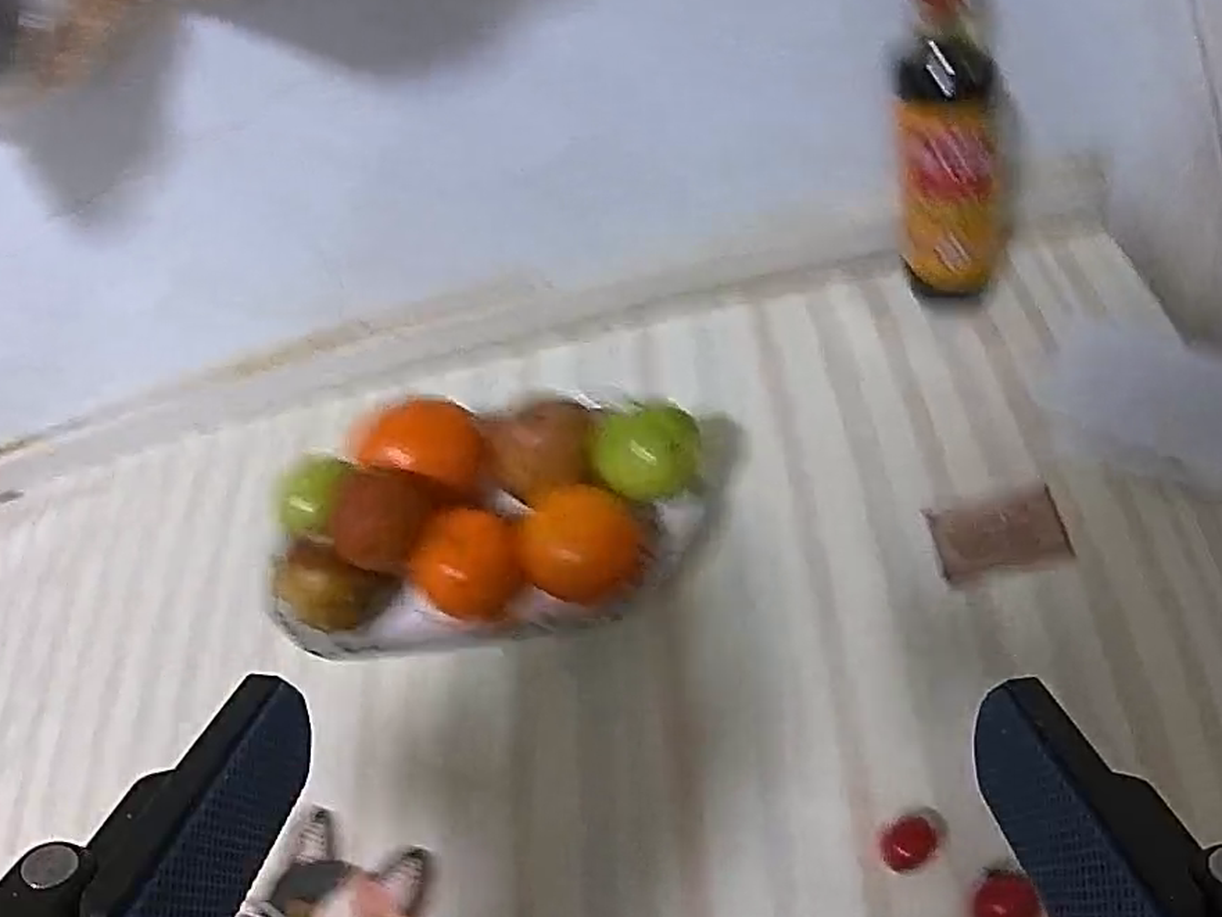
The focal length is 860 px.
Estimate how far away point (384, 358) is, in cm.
60.1
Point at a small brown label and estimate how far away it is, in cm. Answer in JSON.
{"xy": [1018, 532], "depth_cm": 42.3}
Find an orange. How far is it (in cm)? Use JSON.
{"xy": [579, 538], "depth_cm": 42.1}
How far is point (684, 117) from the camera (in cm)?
48.9
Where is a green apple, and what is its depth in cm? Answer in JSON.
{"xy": [641, 450], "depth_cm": 43.5}
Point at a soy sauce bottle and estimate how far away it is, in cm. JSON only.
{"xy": [949, 81], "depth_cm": 41.1}
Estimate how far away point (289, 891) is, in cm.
38.4
